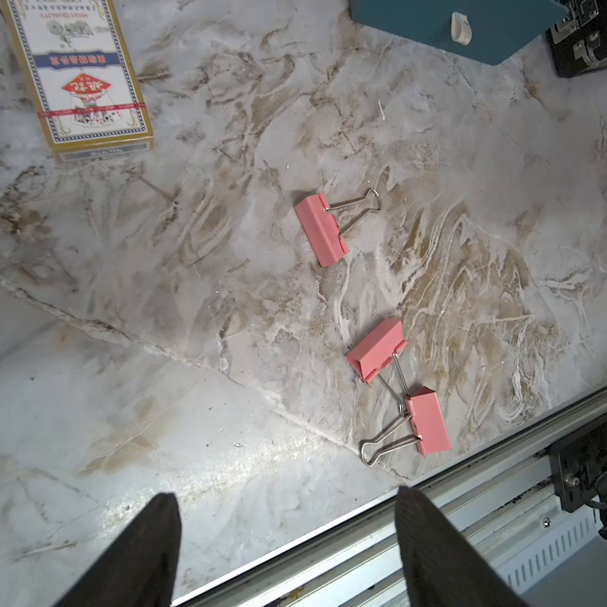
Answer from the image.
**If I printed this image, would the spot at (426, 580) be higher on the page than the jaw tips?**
Nope

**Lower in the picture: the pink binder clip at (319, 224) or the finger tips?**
The finger tips

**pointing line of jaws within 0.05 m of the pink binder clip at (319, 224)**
Yep

